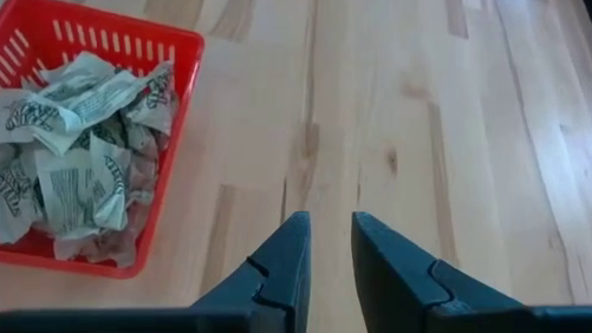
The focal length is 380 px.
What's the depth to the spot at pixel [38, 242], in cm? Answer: Roughly 21 cm
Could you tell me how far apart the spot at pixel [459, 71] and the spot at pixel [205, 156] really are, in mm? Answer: Roughly 256 mm
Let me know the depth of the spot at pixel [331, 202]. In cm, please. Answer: Roughly 28 cm
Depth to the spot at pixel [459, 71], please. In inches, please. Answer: Roughly 14 in
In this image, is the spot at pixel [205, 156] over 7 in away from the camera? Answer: Yes
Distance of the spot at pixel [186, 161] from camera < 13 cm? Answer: No
